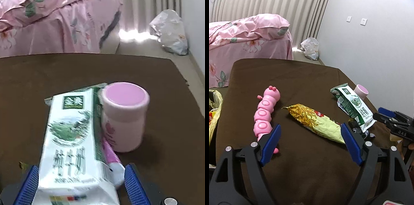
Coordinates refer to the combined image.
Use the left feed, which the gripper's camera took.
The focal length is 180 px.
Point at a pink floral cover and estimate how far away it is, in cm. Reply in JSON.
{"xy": [22, 18], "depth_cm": 43.2}
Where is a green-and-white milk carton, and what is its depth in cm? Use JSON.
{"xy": [73, 151], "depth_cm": 16.2}
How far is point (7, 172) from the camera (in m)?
0.194
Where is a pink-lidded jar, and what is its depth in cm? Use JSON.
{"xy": [124, 118], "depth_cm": 17.7}
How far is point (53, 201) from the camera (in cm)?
13.8
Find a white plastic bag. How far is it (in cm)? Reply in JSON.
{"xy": [169, 32], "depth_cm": 137.7}
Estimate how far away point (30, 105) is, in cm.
28.8
